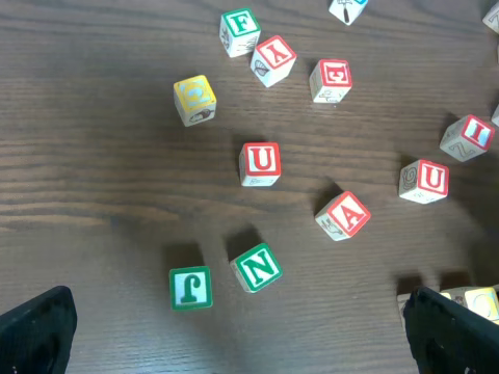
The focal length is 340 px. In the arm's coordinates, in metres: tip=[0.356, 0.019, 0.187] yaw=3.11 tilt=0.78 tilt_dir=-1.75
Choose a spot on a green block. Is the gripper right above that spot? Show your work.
Green block: pixel (189, 278)
Going straight down, the gripper lands at: (202, 301)
Offset right in the picture ≈ -0.011 m
Offset up in the picture ≈ 0.016 m
Picture right, in the arm's axes = (cos(yaw), sin(yaw)) = (cos(3.11), sin(3.11)) = (-1.000, 0.032)
Picture up, in the arm's axes = (-sin(yaw), cos(yaw)) = (-0.032, -1.000)
Move = offset right × picture right + offset up × picture up = -0.011 × (-1.000, 0.032) + 0.016 × (-0.032, -1.000) = (0.010, -0.016) m
Goal = tip + move = (0.356, 0.019) + (0.010, -0.016) = (0.366, 0.003) m
Distance to move = √(0.010² + (-0.016)²) = 0.019 m
Lined up (within 0.02 m)? 0.019 < 0.02, so yes
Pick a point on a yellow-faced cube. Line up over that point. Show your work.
Yellow-faced cube: pixel (194, 94)
Going straight down, the gripper lands at: (202, 301)
Offset right in the picture ≈ -0.014 m
Offset up in the picture ≈ 0.172 m
Picture right, in the arm's axes = (cos(yaw), sin(yaw)) = (cos(3.11), sin(3.11)) = (-1.000, 0.032)
Picture up, in the arm's axes = (-sin(yaw), cos(yaw)) = (-0.032, -1.000)
Move = offset right × picture right + offset up × picture up = -0.014 × (-1.000, 0.032) + 0.172 × (-0.032, -1.000) = (0.008, -0.172) m
Goal = tip + move = (0.356, 0.019) + (0.008, -0.172) = (0.364, -0.153) m
Distance to move = √(0.008² + (-0.172)²) = 0.172 m
Lined up before the move (within 0.02 m)? 0.172 ≥ 0.02, so no
